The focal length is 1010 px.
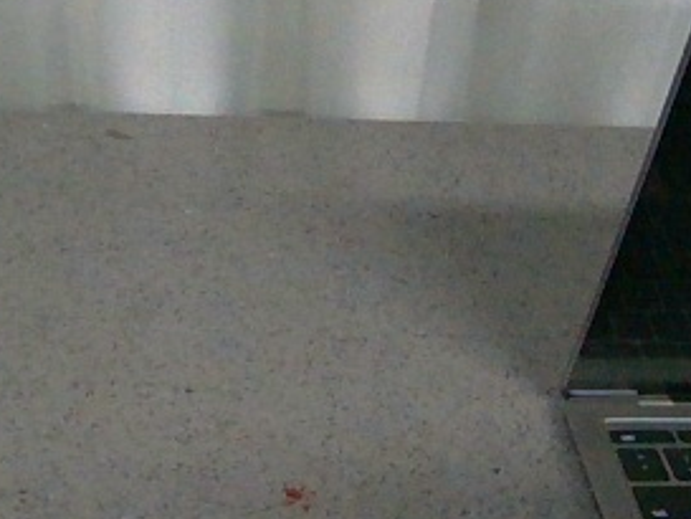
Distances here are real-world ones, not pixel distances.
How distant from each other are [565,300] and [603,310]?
0.100 meters

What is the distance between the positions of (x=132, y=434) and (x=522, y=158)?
12.18 inches

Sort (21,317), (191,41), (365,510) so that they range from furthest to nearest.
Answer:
(191,41) > (21,317) > (365,510)

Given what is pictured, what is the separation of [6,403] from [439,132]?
0.322 meters

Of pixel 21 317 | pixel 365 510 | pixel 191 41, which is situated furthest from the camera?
pixel 191 41

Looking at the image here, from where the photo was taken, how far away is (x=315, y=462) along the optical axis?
415 millimetres

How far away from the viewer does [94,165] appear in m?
0.567

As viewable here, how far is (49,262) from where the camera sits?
49.4 centimetres

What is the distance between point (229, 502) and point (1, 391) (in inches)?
4.37

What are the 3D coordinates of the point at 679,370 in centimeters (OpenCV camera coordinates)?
(13.8, 4.5, 44.3)

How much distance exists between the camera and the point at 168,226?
527mm

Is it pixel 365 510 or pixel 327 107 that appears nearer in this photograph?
pixel 365 510

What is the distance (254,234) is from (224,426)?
134 millimetres

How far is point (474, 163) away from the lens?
60.7 cm

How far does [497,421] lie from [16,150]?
12.34 inches

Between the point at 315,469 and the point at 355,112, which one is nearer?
the point at 315,469

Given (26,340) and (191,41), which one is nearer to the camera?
(26,340)

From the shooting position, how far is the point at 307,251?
523mm

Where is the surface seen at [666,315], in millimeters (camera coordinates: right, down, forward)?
(125, 21, 415)

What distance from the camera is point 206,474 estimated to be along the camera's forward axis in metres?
0.402

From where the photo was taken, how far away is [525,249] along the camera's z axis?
544 millimetres

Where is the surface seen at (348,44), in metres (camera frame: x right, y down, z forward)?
(0.001, -0.130, 0.605)

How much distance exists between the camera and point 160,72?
1.970 ft
